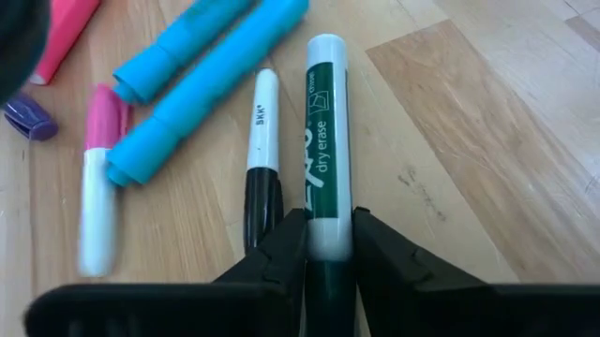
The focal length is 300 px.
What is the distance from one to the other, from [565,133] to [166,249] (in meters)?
0.164

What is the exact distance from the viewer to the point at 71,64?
6.41 inches

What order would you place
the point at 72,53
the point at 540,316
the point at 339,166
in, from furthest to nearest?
the point at 72,53, the point at 339,166, the point at 540,316

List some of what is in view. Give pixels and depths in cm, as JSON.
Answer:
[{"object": "green dry-erase marker", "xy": [326, 140], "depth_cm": 10.7}, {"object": "thin black-and-white pen", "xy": [264, 153], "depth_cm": 11.5}, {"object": "pink-and-white marker", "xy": [98, 183], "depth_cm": 12.2}]

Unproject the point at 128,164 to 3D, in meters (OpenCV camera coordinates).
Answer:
(-0.067, -0.003, 0.117)

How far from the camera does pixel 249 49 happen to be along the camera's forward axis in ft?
0.445

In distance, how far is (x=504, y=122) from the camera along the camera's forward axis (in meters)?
0.124

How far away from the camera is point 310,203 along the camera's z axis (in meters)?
0.101

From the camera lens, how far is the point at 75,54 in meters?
0.166

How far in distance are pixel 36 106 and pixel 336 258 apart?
0.157 meters

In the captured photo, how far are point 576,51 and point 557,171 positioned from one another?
0.064 meters

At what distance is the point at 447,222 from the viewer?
0.361 ft

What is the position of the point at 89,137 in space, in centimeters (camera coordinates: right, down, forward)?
(-9.1, -1.5, 12.9)

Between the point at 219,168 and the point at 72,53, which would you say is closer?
the point at 219,168

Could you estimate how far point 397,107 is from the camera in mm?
132

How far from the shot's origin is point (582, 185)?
0.111 m

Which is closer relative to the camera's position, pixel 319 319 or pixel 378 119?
pixel 319 319

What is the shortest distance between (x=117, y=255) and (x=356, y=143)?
10.5 centimetres
